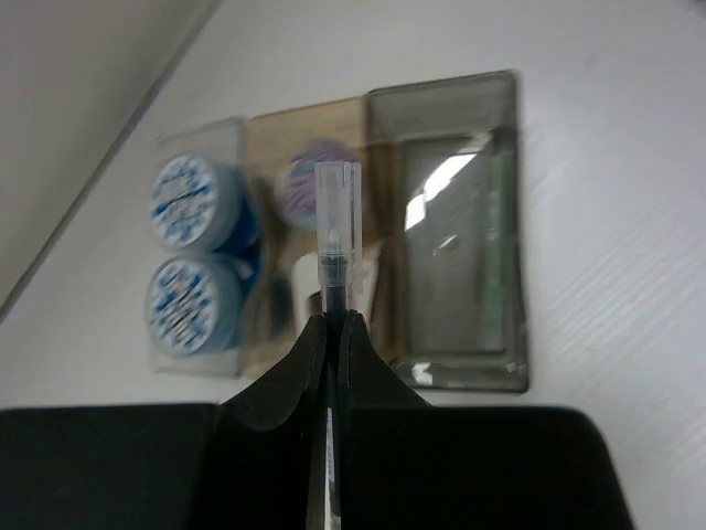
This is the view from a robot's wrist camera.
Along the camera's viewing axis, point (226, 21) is 36.4 centimetres out.
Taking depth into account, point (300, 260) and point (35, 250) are 32.3 centimetres apart.
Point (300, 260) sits 29.0 centimetres from the camera.
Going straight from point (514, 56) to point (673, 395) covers 22.2 centimetres.
